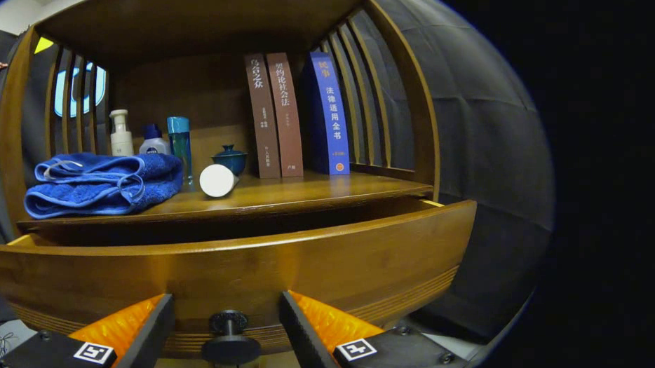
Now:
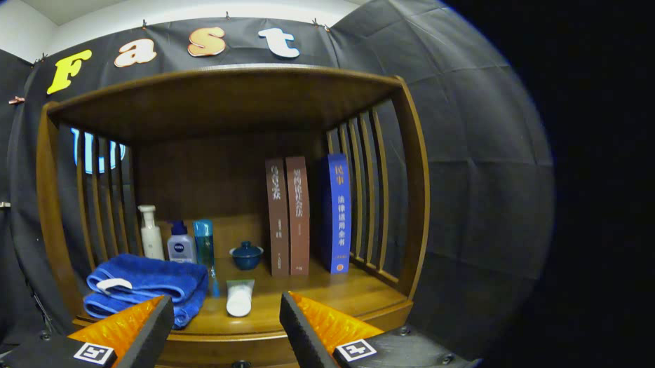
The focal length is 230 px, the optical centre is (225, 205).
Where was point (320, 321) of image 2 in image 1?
on the gripper
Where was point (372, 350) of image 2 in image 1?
on the gripper
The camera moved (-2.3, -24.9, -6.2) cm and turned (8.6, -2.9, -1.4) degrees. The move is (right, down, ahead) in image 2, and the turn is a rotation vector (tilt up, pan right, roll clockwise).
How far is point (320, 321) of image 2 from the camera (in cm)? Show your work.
In image 1: it moves with the camera, so can't triangulate
Estimated depth ≈ 9.6 cm
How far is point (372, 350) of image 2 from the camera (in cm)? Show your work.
In image 1: it moves with the camera, so can't triangulate
Estimated depth ≈ 5.5 cm
